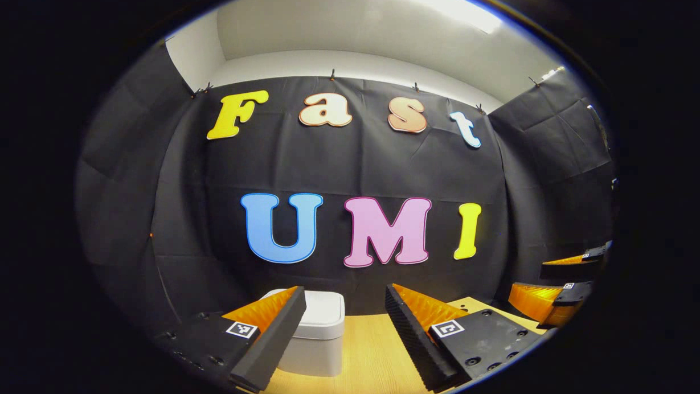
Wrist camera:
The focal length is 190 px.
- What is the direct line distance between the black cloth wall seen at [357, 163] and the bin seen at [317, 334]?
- 25.2 inches.
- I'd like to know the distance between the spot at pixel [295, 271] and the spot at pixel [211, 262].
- 16.9 inches.
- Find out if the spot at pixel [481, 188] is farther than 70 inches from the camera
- Nope.
